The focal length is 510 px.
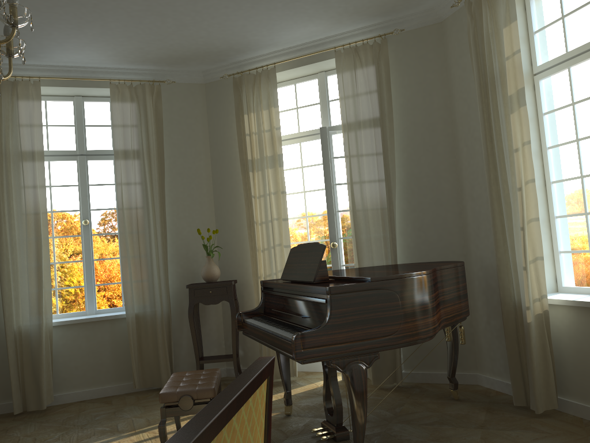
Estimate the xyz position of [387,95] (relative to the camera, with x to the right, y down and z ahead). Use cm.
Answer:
(91, -124, 503)

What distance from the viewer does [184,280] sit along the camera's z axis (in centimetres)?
590

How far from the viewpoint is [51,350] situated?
5.24 meters

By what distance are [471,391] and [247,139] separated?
3416mm

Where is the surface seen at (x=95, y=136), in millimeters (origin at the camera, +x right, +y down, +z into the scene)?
(-2340, -992, 6007)

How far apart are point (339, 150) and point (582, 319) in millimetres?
2836

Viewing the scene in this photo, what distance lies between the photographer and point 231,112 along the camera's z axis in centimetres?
601

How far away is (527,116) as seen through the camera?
3.84 meters

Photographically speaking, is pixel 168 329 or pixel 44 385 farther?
pixel 168 329

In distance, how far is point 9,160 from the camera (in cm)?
526

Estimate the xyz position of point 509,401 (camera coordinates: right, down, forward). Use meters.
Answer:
(1.78, 1.49, 4.23)

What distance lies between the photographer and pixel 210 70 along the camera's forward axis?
6.03 meters

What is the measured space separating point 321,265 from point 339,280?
0.19 meters

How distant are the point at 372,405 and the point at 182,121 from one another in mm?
3784

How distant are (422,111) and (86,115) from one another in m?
3.83

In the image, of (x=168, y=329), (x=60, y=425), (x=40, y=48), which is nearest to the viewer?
(x=60, y=425)

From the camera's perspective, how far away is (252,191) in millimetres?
5670

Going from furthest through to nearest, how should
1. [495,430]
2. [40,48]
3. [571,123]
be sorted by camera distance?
[40,48] → [571,123] → [495,430]

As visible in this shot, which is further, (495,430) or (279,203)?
(279,203)

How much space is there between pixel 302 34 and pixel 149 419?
4.00 m

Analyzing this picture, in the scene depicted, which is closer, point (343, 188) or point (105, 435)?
point (105, 435)

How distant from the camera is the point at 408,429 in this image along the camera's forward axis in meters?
3.79

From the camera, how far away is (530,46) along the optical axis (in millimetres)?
4364
